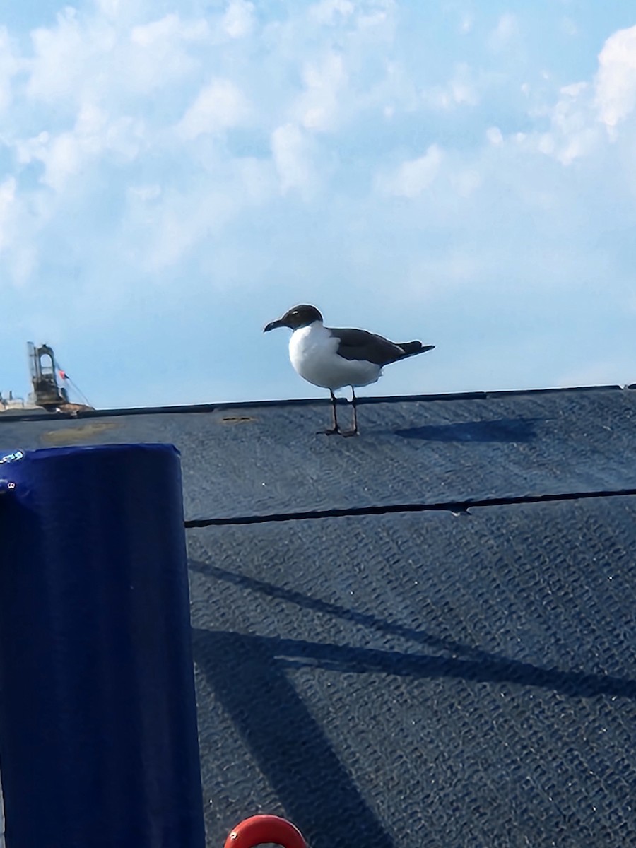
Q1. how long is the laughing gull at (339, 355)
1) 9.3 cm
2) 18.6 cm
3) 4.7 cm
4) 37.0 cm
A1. 4

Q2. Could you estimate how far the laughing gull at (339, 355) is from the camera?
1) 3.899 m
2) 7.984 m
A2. 1

